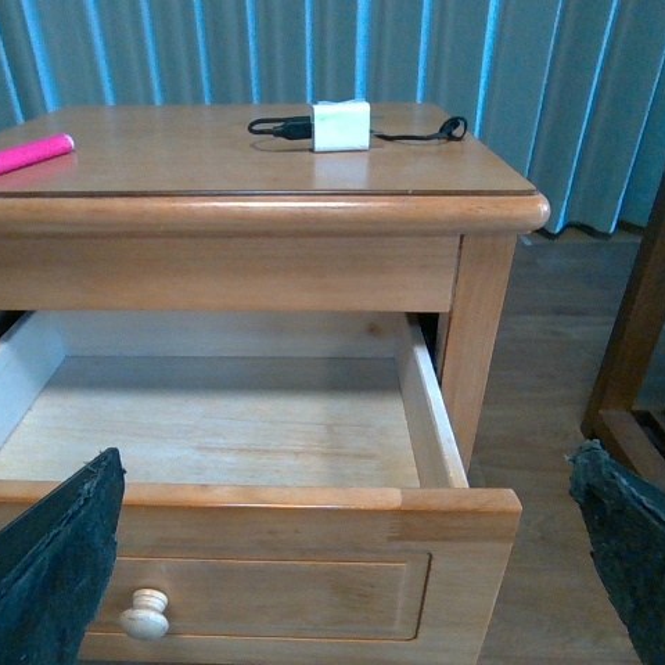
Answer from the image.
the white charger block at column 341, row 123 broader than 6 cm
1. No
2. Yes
1
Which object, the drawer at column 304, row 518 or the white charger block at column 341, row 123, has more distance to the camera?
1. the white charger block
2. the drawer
1
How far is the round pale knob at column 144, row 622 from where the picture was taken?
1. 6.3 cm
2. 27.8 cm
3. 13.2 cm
2
